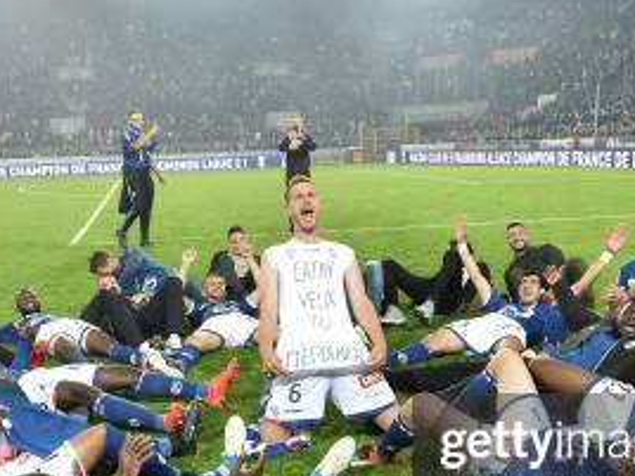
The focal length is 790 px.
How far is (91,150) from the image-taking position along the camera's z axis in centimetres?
5065

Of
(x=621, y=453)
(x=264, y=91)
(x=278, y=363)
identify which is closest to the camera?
(x=621, y=453)

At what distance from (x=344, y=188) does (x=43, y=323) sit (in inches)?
874

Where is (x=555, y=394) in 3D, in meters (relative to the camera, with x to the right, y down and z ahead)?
(1.64, 1.09, 5.44)

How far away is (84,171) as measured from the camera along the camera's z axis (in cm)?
4700

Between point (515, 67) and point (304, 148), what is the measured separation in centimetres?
4514

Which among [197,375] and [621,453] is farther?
[197,375]

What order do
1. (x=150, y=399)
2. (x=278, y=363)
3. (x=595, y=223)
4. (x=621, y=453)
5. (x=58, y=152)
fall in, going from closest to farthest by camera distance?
(x=621, y=453) → (x=278, y=363) → (x=150, y=399) → (x=595, y=223) → (x=58, y=152)

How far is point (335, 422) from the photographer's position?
6049 millimetres

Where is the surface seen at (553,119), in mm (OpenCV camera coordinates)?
(14284, -7085, 49578)

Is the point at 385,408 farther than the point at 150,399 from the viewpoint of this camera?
No

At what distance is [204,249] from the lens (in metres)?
15.3

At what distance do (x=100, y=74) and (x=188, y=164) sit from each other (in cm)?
1952

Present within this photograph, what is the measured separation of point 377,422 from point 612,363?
1760mm

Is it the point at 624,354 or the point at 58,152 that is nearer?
the point at 624,354

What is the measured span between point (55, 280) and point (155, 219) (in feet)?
27.8

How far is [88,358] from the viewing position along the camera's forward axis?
7.69 m

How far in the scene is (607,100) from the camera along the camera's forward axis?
47.2 metres

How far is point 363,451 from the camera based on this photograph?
5344 mm

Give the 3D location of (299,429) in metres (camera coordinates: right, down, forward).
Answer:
(-0.13, 1.38, 5.57)

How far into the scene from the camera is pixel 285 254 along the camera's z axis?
220 inches

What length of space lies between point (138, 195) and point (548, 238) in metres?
7.88

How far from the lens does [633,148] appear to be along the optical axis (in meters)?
35.4
